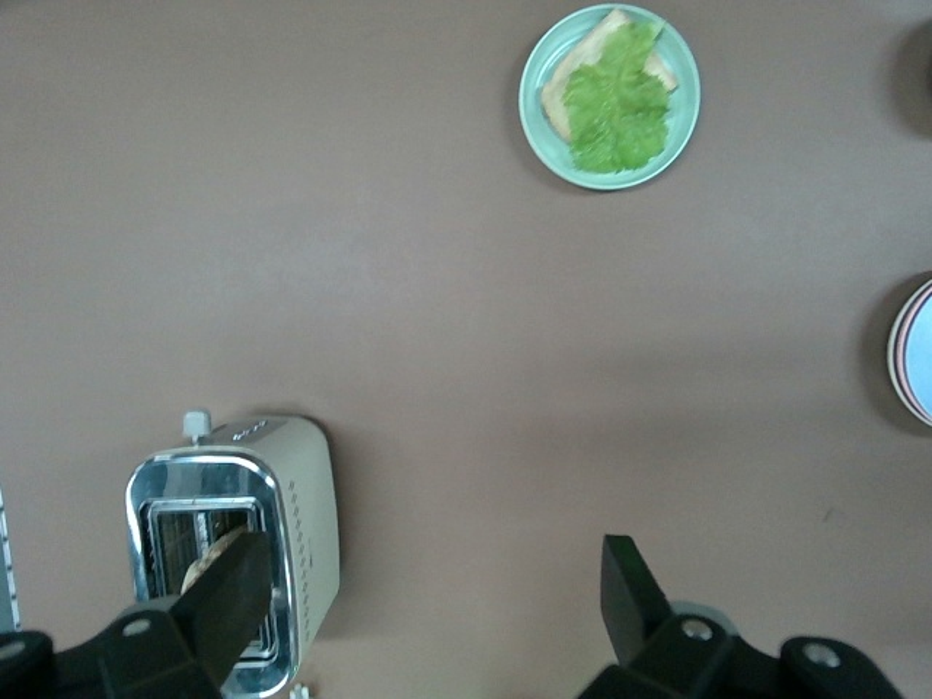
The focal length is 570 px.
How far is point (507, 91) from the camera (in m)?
0.64
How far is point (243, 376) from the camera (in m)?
0.69
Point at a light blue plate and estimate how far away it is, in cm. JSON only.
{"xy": [564, 35], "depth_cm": 61.9}
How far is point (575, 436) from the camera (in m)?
0.68
